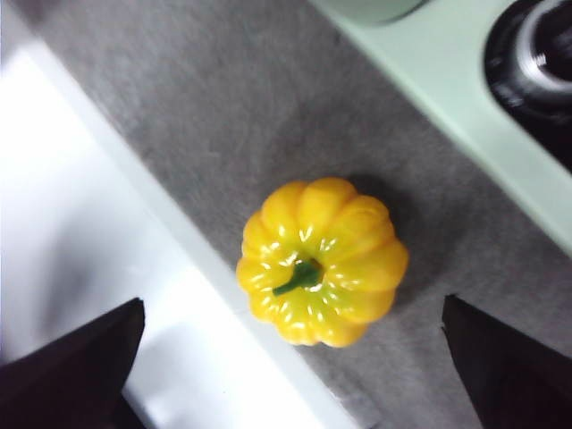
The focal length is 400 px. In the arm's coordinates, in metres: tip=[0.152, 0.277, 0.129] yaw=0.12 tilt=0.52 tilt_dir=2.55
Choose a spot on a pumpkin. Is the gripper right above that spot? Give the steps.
Pumpkin: at (321, 258)
Where the gripper would land: (346, 276)
Gap right in the image: about -0.012 m
Gap up in the image: about 0.007 m
Image right, in the arm's axes = (cos(yaw), sin(yaw)) = (cos(0.12), sin(0.12)) = (0.993, 0.120)
Image up, in the arm's axes = (-sin(yaw), cos(yaw)) = (-0.120, 0.993)
Move = gap right * image right + gap up * image up = -0.012 * (0.993, 0.120) + 0.007 * (-0.120, 0.993) = (-0.013, 0.006) m
Goal = tip + move = (0.152, 0.277) + (-0.013, 0.006) = (0.139, 0.283) m
Length of the move = sqrt((-0.013)^2 + 0.006^2) = 0.014 m
Lined up (within 0.02 m)? 0.014 < 0.02, so yes
